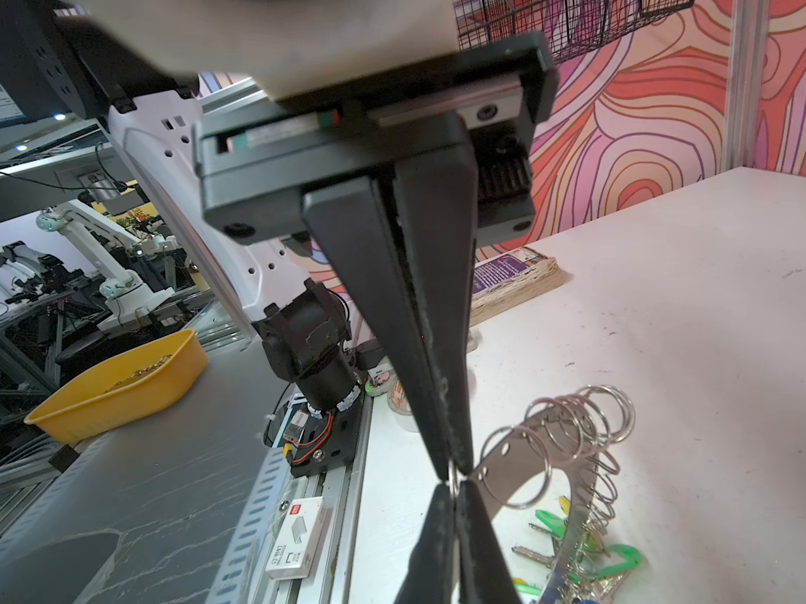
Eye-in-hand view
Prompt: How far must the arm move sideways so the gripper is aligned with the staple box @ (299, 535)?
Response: Left 13.2 centimetres.

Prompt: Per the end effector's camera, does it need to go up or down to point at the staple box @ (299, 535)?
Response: Down.

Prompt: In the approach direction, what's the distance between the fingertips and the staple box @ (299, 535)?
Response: 11.5 centimetres.

